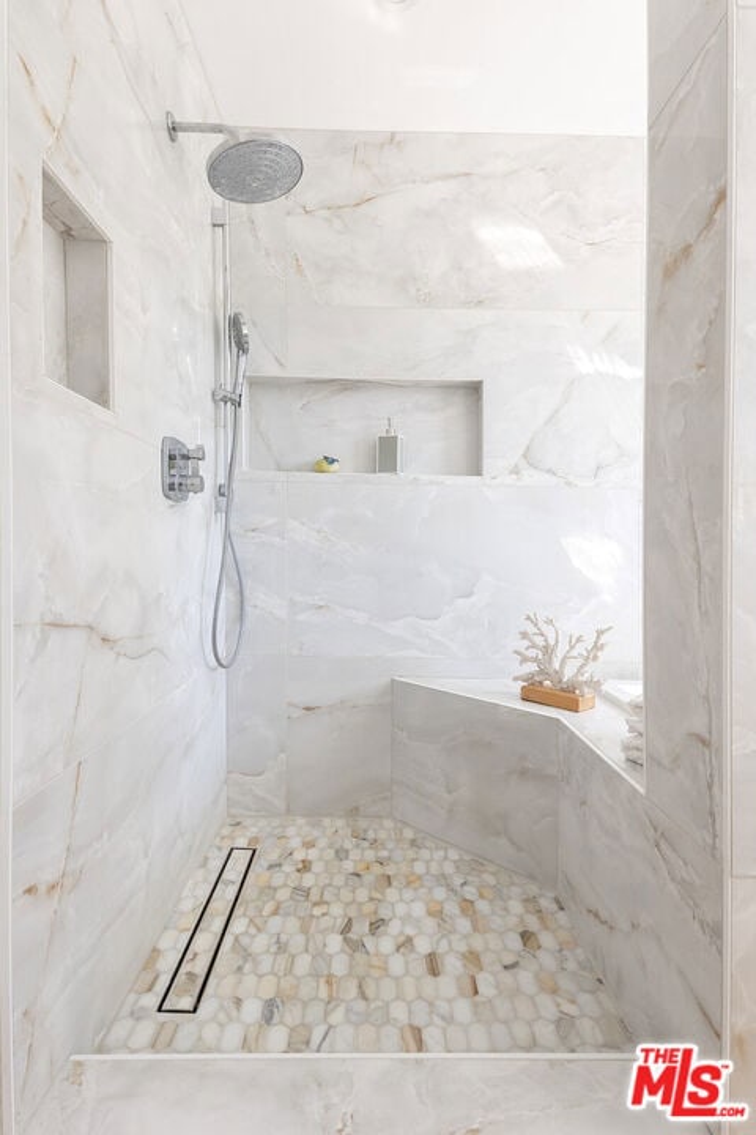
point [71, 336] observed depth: 1.4 metres
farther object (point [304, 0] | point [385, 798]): point [385, 798]
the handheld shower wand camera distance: 2.2 metres
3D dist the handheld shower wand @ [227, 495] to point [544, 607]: 1.1 metres
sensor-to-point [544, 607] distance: 2.3 metres
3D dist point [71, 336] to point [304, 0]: 1.1 metres
